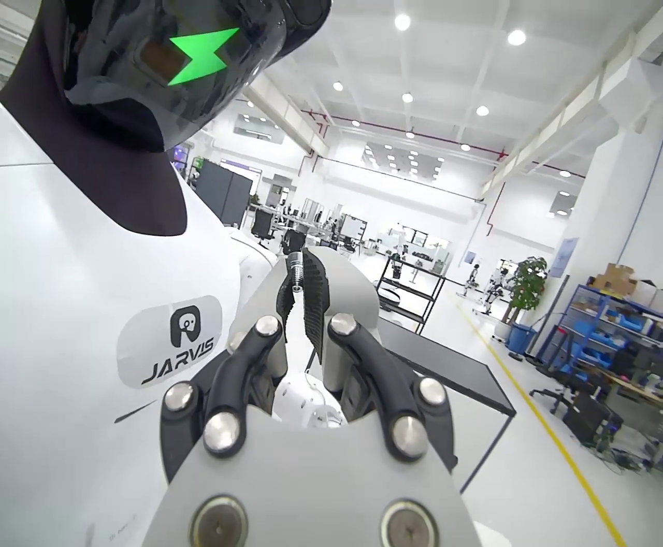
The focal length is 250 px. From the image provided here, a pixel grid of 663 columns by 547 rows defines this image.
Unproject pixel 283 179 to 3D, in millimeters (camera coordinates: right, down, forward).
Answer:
(-972, -2228, 6697)

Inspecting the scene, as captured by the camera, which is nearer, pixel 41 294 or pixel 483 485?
pixel 41 294

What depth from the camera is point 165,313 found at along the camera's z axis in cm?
19.2

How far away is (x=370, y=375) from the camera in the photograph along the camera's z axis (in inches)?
2.92

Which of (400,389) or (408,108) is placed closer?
(400,389)

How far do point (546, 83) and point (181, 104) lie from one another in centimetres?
581.9

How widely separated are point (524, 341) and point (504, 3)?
16.903 ft

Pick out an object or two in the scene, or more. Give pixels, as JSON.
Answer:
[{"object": "small metal fitting", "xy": [295, 277]}]

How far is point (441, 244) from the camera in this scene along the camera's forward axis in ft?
22.076

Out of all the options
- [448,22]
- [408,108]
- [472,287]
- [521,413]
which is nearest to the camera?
[521,413]

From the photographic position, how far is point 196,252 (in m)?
0.232

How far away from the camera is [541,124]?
4500 millimetres

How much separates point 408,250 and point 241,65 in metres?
6.934

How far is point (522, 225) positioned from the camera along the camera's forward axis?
6.181 meters

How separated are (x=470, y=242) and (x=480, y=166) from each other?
2083 millimetres

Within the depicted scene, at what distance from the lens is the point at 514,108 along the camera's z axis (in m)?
4.406

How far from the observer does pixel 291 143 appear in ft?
22.017

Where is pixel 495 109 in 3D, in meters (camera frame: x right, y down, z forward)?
(3.434, -2.983, 4.587)
